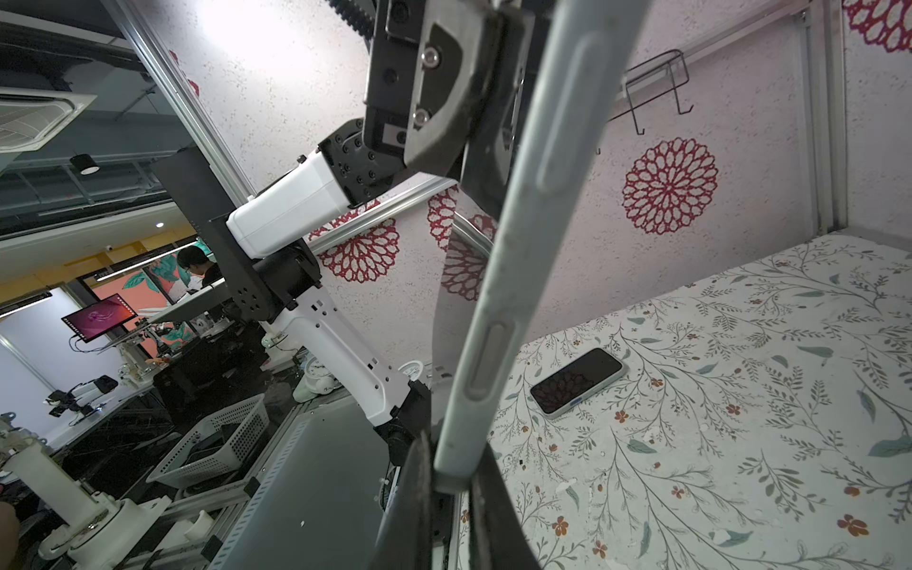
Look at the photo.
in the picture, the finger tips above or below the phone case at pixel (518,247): Below.
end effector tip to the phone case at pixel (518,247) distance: 2.8 inches.
